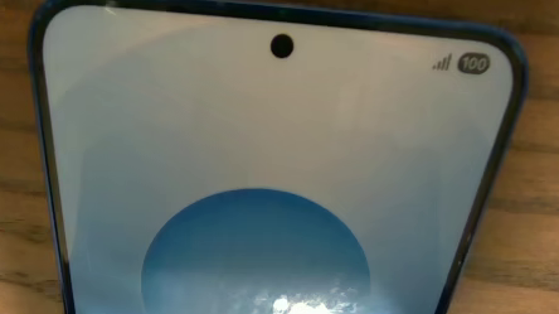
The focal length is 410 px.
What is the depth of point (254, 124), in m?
0.07
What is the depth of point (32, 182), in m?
0.08
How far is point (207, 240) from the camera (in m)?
0.07
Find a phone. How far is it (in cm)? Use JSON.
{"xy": [273, 136], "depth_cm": 6.7}
